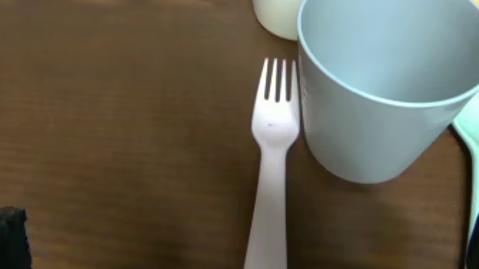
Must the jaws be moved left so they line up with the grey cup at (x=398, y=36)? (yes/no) no
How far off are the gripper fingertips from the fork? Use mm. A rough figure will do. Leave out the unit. 155
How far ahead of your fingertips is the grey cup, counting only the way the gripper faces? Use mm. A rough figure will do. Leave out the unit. 133
